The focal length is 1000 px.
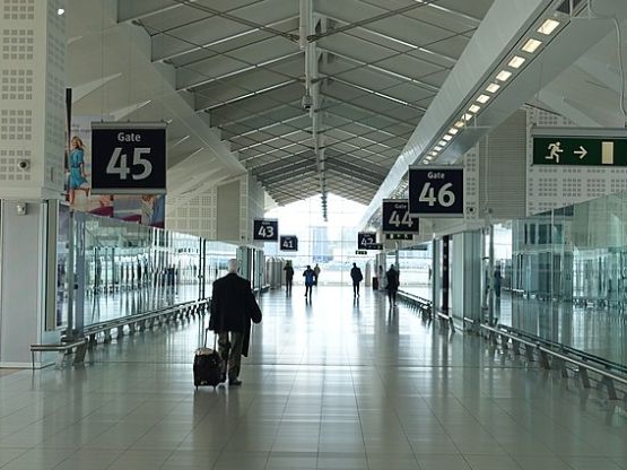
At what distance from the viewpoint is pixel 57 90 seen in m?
14.1

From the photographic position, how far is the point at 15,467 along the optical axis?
6863 millimetres

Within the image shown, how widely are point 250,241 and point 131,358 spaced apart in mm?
31325

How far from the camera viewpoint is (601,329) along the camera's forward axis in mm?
12113

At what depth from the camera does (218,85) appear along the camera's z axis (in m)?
27.5

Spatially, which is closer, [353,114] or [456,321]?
[456,321]

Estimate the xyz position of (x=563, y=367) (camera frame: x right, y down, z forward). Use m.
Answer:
(3.25, 1.73, 12.82)

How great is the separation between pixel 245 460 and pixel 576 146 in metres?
5.94

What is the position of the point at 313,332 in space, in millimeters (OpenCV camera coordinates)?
(5, 2037, 20822)

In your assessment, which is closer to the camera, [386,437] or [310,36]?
[386,437]

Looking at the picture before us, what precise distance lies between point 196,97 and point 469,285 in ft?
32.3

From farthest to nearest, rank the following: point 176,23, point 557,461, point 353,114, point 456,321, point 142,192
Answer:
point 353,114 → point 456,321 → point 176,23 → point 142,192 → point 557,461

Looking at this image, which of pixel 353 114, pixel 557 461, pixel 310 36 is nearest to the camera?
pixel 557 461

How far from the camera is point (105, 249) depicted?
59.8ft

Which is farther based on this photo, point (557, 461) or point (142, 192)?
point (142, 192)

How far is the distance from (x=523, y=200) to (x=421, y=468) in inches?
809

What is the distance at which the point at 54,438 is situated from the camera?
26.2ft

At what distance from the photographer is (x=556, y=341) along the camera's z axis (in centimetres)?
1437

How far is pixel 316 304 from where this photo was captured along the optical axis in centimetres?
3750

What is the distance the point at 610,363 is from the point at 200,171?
29.2 meters

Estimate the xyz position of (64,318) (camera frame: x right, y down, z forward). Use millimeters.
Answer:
(-3613, 1210, 14788)

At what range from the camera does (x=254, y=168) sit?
157 feet

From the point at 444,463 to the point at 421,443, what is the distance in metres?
0.80
